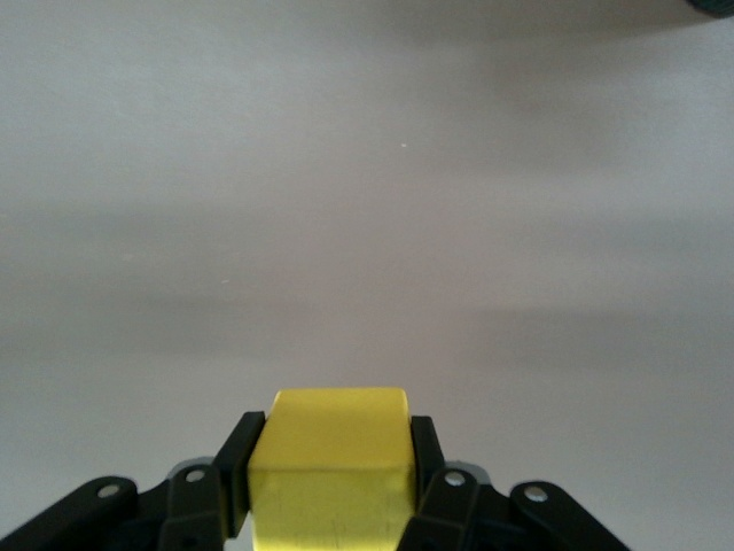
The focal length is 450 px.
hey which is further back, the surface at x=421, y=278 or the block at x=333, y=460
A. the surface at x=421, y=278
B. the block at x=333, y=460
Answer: A
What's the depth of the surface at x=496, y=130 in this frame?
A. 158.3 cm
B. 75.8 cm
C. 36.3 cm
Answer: C
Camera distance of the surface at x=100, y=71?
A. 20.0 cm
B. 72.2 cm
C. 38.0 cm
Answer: C
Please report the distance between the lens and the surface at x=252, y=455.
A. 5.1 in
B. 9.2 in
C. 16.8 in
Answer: A
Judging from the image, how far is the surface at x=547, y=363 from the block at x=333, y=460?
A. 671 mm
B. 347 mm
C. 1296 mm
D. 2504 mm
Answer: B
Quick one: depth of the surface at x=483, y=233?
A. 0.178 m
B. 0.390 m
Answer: B
